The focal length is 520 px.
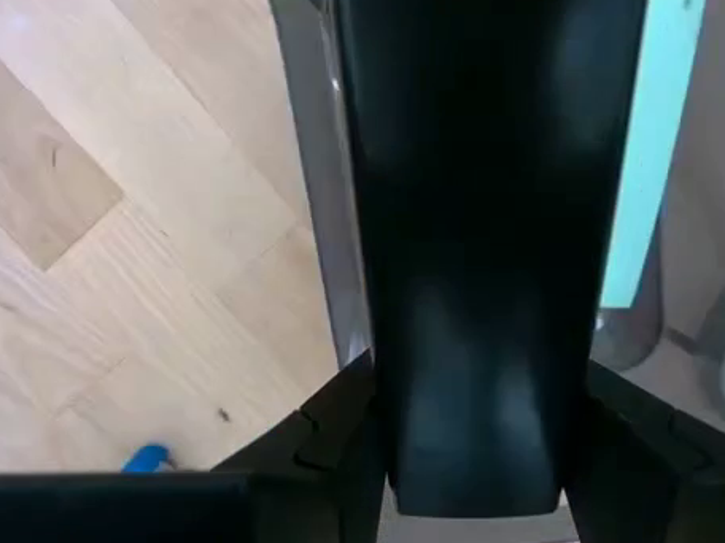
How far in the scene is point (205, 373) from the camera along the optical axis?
0.741 ft

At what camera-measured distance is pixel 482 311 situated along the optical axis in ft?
0.224

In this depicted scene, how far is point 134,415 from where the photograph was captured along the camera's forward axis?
0.762 ft

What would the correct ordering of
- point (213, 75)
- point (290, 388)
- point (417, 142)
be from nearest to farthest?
point (417, 142)
point (213, 75)
point (290, 388)

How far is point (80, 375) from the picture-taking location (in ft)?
0.757

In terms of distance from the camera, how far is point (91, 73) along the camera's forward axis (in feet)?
0.681

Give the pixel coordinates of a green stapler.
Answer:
(649, 164)

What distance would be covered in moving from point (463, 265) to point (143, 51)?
0.615 ft

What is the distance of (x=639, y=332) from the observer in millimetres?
205

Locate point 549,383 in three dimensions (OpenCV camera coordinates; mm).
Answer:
(27, 16, 73)

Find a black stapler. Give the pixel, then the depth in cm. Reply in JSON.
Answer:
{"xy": [485, 178], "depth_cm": 6.0}

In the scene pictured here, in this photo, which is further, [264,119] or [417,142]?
[264,119]

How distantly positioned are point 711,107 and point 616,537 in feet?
0.610

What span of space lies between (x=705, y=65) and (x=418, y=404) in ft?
0.629

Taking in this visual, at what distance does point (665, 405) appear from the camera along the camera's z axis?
71mm

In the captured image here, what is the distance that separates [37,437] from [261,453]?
0.223m

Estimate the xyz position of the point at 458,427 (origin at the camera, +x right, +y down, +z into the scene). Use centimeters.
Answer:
(1.5, 2.4, 7.8)

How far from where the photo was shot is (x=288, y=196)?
8.24 inches

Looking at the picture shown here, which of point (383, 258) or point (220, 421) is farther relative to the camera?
point (220, 421)
